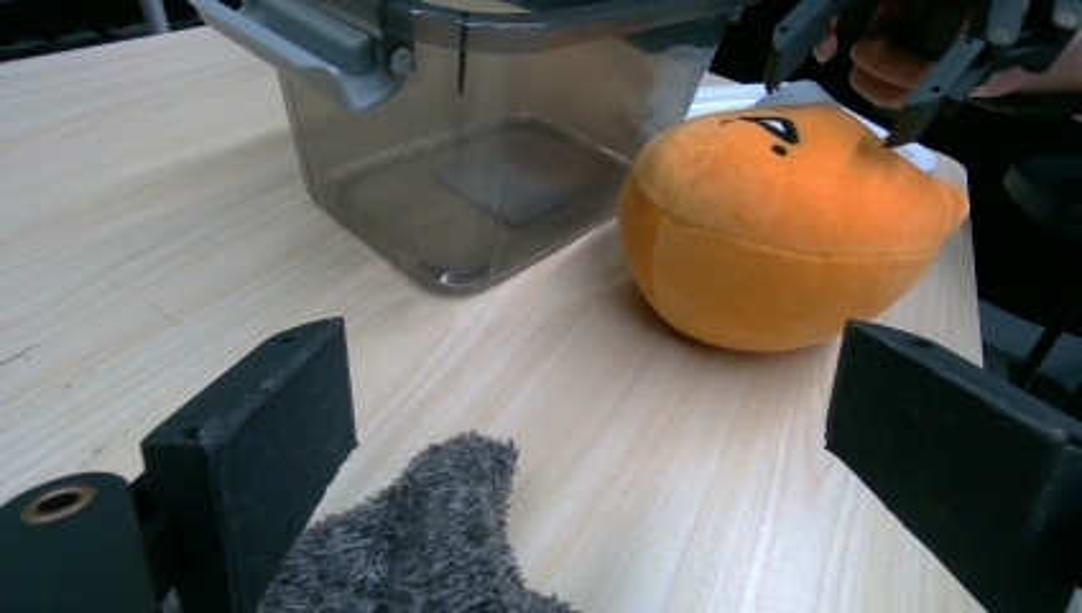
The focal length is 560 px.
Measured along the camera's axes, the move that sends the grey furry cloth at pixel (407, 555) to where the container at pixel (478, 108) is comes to 1.4 cm right, 13.5 cm up and 4.6 cm forward.
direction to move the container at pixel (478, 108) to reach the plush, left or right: right
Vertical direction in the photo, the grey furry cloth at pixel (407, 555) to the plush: up.
